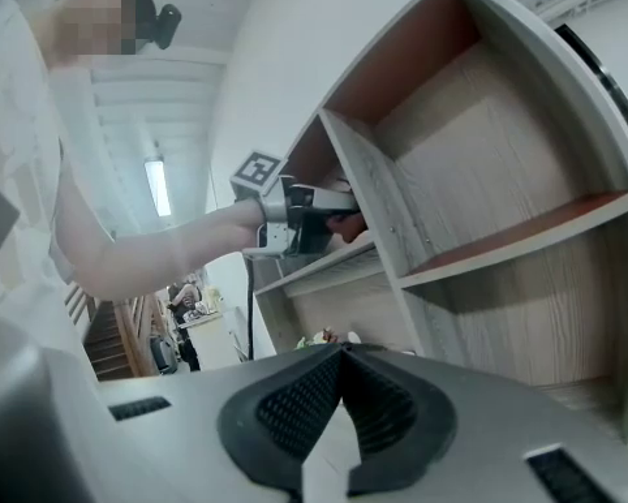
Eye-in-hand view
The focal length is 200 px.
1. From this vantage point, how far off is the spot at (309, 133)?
31.1 centimetres
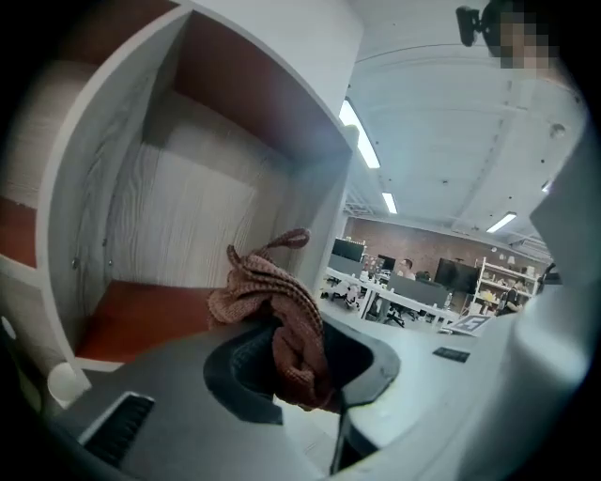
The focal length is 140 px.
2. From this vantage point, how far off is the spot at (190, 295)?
16.7 centimetres
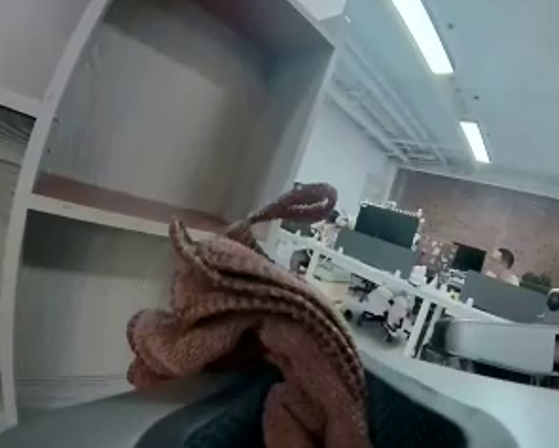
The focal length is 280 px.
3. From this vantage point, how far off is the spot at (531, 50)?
158.0 centimetres
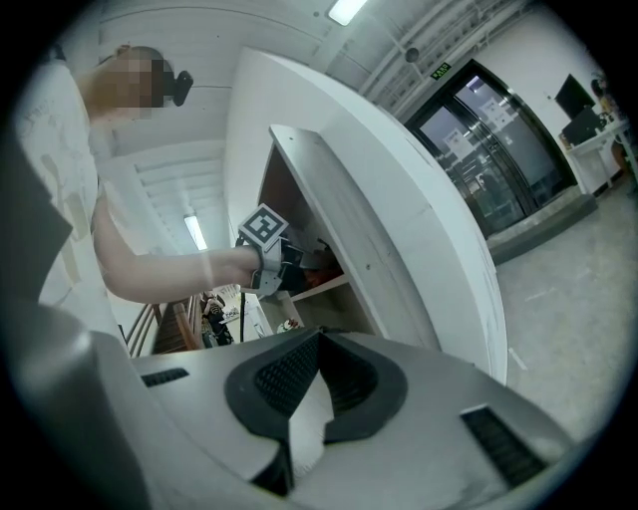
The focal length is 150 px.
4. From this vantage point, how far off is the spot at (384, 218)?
26.5 centimetres
